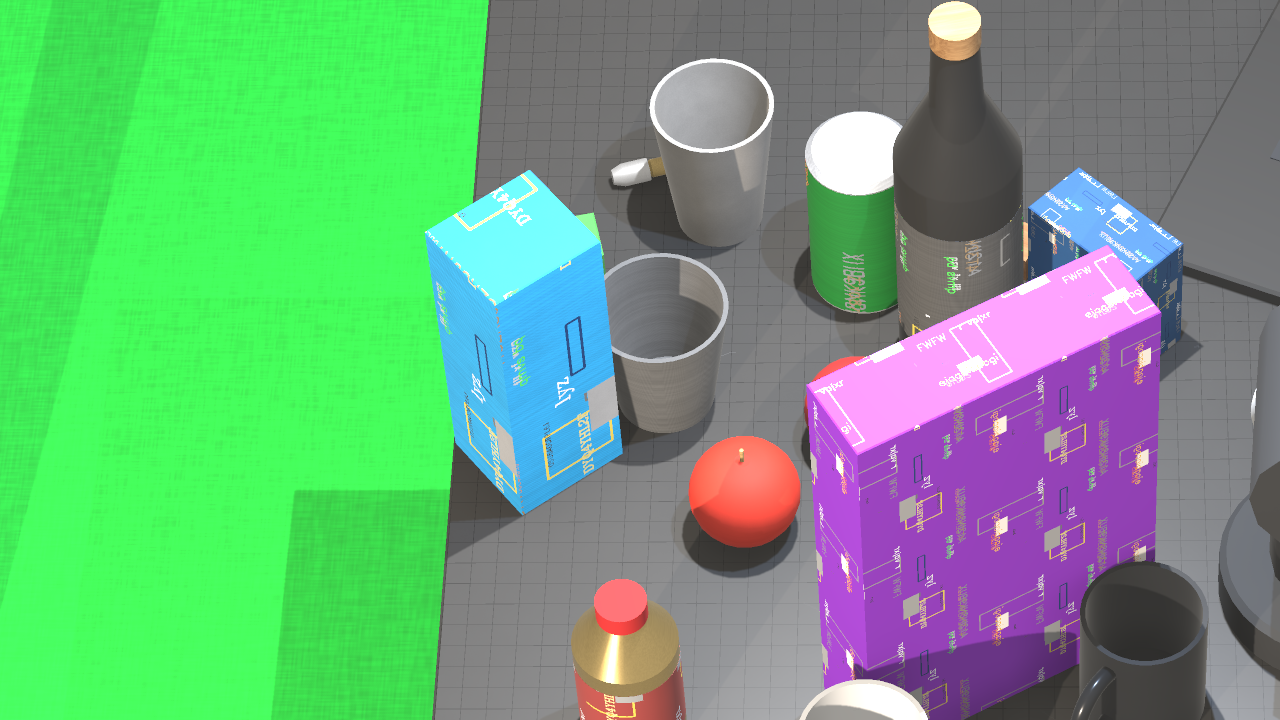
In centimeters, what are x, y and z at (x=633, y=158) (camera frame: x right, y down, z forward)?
(-0.4, -12.8, 332.4)

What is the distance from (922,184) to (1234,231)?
28.3 cm

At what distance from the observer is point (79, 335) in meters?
4.268

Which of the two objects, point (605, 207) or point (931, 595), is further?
point (605, 207)

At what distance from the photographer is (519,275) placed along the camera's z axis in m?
3.007

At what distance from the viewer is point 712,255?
3.270 metres

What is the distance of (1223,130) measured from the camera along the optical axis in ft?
10.801

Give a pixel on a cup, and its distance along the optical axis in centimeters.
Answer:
[665,339], 320.8 centimeters

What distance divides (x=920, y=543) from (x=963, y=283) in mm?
262

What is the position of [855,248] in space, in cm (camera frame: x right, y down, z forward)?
(13.1, -6.8, 318.0)

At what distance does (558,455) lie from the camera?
10.287ft

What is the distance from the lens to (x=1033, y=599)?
9.798 feet

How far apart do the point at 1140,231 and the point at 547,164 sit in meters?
0.406

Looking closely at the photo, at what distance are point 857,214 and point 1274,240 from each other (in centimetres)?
27.3

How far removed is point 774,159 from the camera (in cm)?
331.6

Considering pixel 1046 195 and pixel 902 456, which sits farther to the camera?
pixel 1046 195

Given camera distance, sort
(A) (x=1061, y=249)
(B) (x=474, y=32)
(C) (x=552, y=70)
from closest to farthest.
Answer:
(A) (x=1061, y=249) → (C) (x=552, y=70) → (B) (x=474, y=32)

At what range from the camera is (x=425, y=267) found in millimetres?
4290
